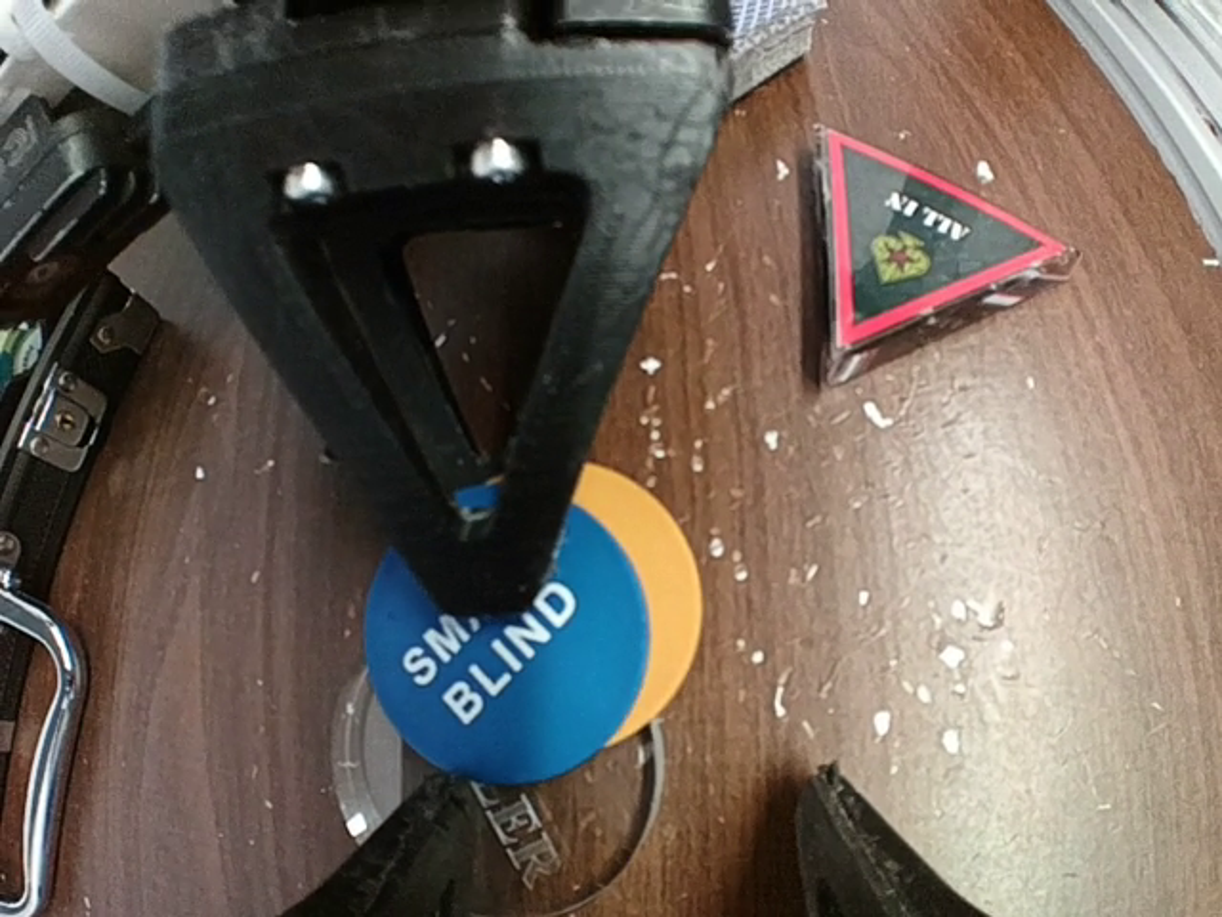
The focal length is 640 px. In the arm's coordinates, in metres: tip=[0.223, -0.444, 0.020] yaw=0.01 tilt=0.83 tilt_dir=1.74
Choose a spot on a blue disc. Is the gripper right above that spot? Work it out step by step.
Blue disc: pixel (506, 702)
Going straight down, the gripper lands at: (644, 799)
Gap right in the picture ≈ -0.018 m
Gap up in the picture ≈ 0.016 m
Picture right, in the arm's axes = (cos(yaw), sin(yaw)) = (cos(0.01), sin(0.01)) = (1.000, 0.010)
Picture up, in the arm's axes = (-sin(yaw), cos(yaw)) = (-0.010, 1.000)
Move = gap right × picture right + gap up × picture up = -0.018 × (1.000, 0.010) + 0.016 × (-0.010, 1.000) = (-0.018, 0.016) m
New position = tip + move = (0.223, -0.444) + (-0.018, 0.016) = (0.205, -0.428) m
Distance to move = √((-0.018)² + 0.016²) = 0.024 m
Lined up (within 0.02 m)? 0.024 ≥ 0.02, so no
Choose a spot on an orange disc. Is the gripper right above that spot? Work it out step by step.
Orange disc: pixel (646, 533)
Going straight down, the gripper lands at: (644, 799)
Gap right in the picture ≈ 0.003 m
Gap up in the picture ≈ 0.043 m
Picture right, in the arm's axes = (cos(yaw), sin(yaw)) = (cos(0.01), sin(0.01)) = (1.000, 0.010)
Picture up, in the arm's axes = (-sin(yaw), cos(yaw)) = (-0.010, 1.000)
Move = gap right × picture right + gap up × picture up = 0.003 × (1.000, 0.010) + 0.043 × (-0.010, 1.000) = (0.003, 0.043) m
New position = tip + move = (0.223, -0.444) + (0.003, 0.043) = (0.226, -0.401) m
Distance to move = √(0.003² + 0.043²) = 0.043 m
Lined up (within 0.02 m)? 0.043 ≥ 0.02, so no
